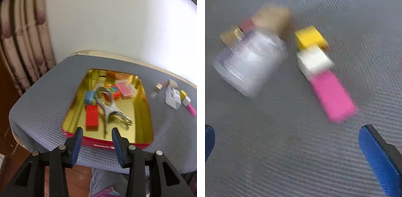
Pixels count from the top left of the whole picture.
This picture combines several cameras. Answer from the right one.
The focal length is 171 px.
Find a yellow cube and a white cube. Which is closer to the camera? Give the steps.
Yellow cube: at (310, 37), depth ≈ 22.2 cm
White cube: at (314, 60), depth ≈ 19.8 cm
Compare the depths: 19.8 < 22.2
Closer to the camera: white cube
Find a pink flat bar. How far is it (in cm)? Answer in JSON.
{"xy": [333, 97], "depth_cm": 18.3}
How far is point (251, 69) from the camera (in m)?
0.204
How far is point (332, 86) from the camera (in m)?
0.189
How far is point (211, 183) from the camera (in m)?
0.163
